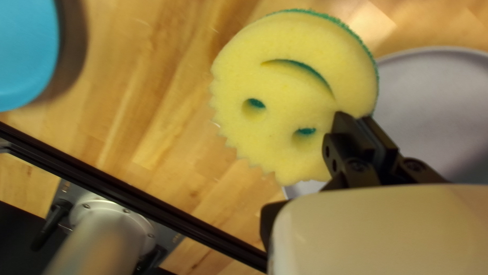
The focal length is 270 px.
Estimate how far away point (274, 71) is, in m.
0.139
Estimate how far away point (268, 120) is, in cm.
15.6
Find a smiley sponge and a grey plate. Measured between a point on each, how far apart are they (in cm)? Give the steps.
Smiley sponge: at (285, 122), depth ≈ 15.4 cm
Grey plate: at (432, 101), depth ≈ 25.5 cm
Difference across the image ≈ 15.7 cm
Depth difference = 25.5 - 15.4 = 10.1 cm
Total distance = √(difference across the image² + depth difference²) = √(15.7² + 10.1²) = 18.7 cm
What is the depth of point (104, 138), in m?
0.316
